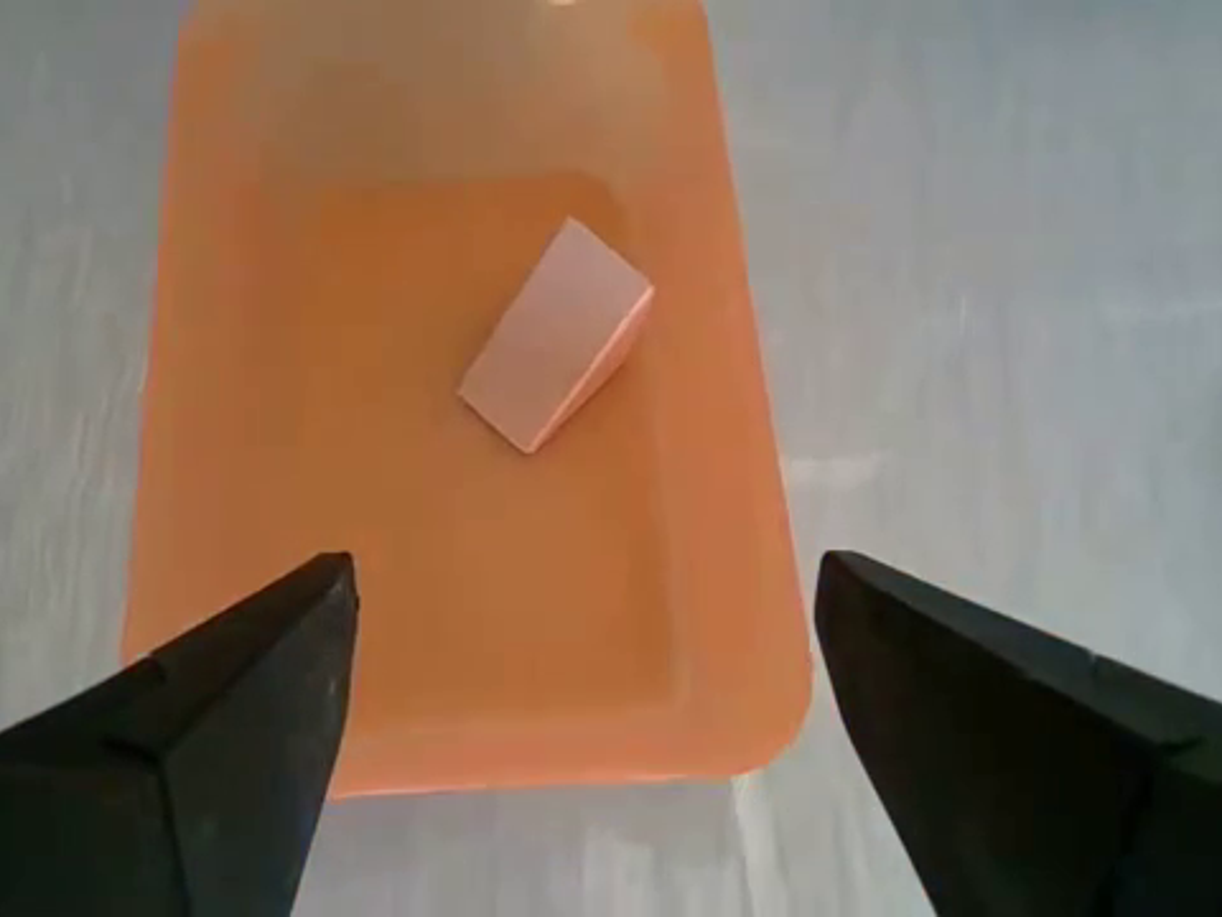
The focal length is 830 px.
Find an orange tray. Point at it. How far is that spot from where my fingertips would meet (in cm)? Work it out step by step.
Where the fingertips would meet: at (582, 602), depth ≈ 10.9 cm
Orange tray: at (406, 128), depth ≈ 24.0 cm
Forward = object depth − fingertip depth = 24.0 − 10.9 = 13.1 cm
Right of the fingertips ≈ -3.8 cm
Down from the fingertips ≈ -11.5 cm
Total distance = √(forward² + right² + down²) = √(13.1² + (-3.8)² + (-11.5)²) = 17.8 cm
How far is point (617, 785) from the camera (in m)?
0.207
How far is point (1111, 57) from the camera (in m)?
0.277
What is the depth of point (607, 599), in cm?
22.1
